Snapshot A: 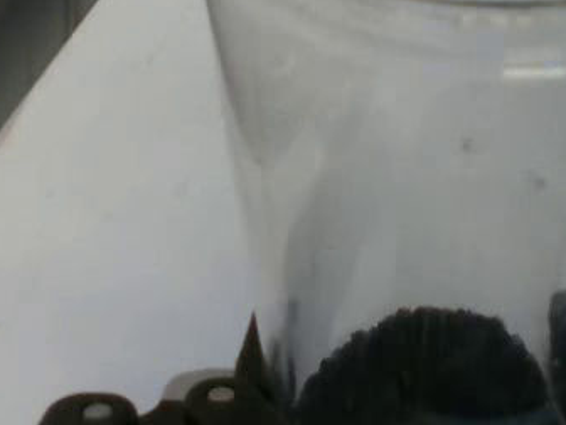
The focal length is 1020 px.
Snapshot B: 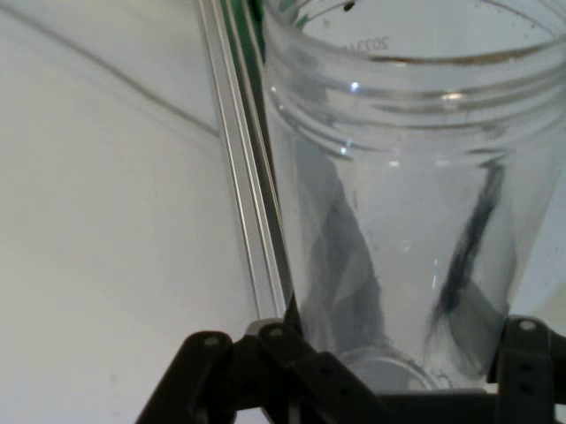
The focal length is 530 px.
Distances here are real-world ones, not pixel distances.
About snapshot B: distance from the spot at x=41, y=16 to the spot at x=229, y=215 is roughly 33.8 cm
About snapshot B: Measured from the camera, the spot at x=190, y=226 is 62.3 cm away.
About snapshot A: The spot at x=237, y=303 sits 29.6 cm from the camera.
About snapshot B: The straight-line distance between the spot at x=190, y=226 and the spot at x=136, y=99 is 18.6 cm.
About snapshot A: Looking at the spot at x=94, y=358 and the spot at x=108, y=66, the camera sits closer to the spot at x=94, y=358.
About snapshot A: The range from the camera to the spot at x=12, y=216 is 33.4 cm.
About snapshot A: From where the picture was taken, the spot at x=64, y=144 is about 35.3 cm away.
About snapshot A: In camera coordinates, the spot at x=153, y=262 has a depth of 31.1 cm.
